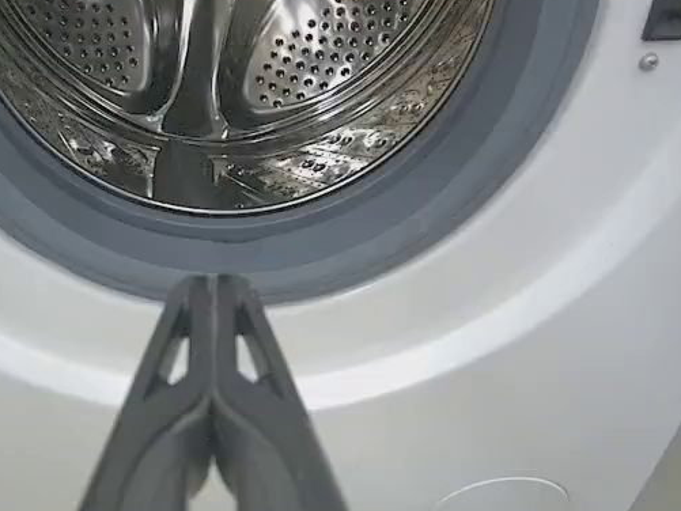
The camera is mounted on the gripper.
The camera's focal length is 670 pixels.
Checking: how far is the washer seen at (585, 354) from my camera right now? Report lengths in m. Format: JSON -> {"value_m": 0.453}
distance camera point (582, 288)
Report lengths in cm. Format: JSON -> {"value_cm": 41.7}
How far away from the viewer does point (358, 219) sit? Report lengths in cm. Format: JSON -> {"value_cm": 42.5}
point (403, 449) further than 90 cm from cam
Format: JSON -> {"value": false}
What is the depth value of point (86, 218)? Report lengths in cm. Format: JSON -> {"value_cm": 39.6}
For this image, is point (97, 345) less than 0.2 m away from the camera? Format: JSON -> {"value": false}
